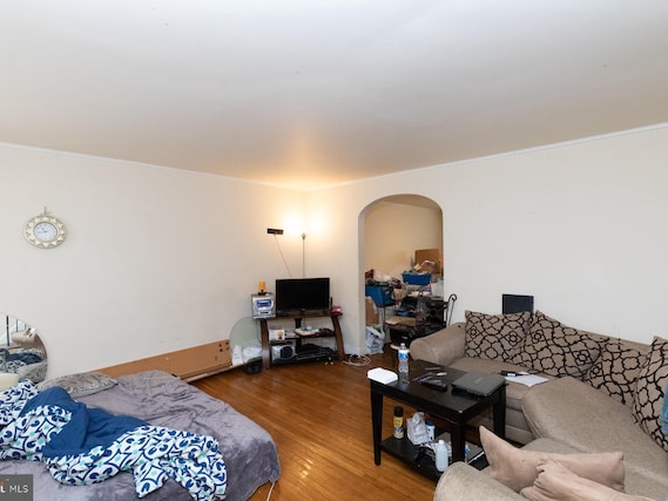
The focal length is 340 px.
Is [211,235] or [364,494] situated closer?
[364,494]

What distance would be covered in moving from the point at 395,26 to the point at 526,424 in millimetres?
2622

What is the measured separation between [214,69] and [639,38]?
2.01m

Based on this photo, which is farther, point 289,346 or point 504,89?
point 289,346

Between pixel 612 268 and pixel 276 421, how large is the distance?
3.12 m

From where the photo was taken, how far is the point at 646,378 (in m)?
2.08

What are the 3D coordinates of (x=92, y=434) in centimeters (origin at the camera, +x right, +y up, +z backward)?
(-134, -102, -186)

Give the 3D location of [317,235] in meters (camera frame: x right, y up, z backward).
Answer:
(-0.25, 0.23, -5.04)

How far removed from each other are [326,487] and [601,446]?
5.07 ft

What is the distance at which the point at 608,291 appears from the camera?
2895 millimetres

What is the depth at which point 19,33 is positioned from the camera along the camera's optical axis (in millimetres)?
1440

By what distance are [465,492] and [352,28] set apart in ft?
5.99

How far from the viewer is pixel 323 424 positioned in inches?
113

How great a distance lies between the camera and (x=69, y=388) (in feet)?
8.38

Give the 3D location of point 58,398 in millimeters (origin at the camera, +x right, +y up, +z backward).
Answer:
(-1664, -892, -2017)

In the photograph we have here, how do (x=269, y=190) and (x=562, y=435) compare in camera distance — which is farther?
(x=269, y=190)

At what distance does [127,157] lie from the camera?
11.0 feet

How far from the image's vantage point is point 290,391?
358 cm

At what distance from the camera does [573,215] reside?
9.97 feet

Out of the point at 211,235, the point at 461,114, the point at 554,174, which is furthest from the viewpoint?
the point at 211,235

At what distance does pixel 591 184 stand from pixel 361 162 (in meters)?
2.05

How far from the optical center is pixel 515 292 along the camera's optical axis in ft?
11.0

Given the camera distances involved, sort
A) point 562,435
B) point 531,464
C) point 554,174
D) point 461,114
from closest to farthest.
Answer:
1. point 531,464
2. point 562,435
3. point 461,114
4. point 554,174
